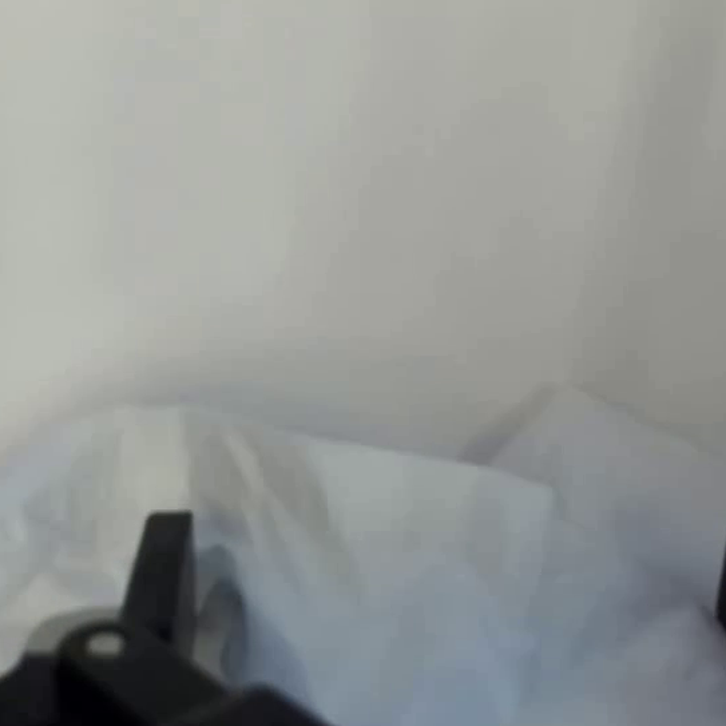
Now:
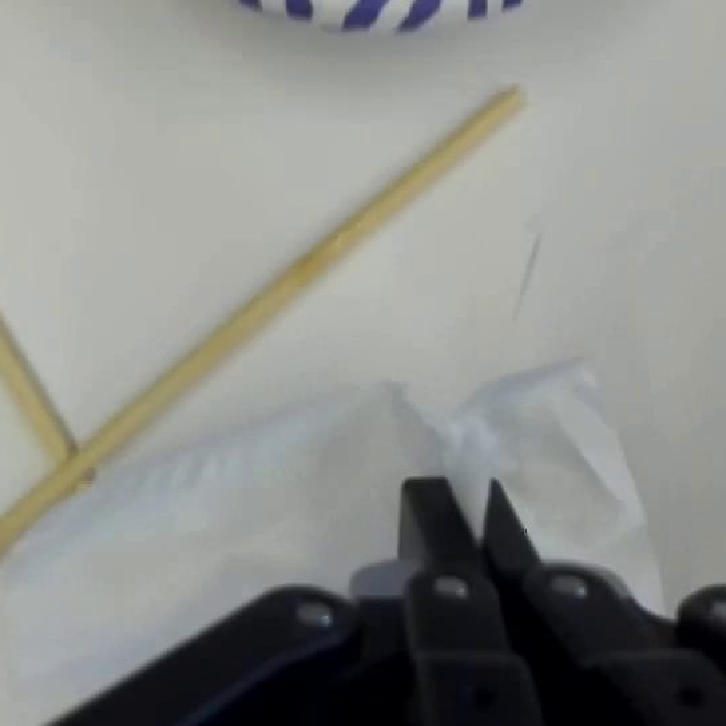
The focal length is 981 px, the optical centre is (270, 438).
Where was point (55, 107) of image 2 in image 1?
out of view
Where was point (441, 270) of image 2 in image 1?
out of view
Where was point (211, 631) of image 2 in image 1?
on the gripper
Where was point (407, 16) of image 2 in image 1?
out of view
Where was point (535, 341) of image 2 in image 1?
out of view
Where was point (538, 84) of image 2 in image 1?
out of view
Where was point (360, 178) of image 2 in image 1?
out of view
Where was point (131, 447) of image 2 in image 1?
out of view
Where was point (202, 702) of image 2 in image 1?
on the gripper
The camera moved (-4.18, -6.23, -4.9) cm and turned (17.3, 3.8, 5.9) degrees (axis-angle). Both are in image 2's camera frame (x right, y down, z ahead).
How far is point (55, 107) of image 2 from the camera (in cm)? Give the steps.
Match in image 1: out of view, so can't triangulate
Depth ≈ 23.5 cm
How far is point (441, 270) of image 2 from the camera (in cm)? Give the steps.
Match in image 1: out of view, so can't triangulate
Depth ≈ 23.7 cm
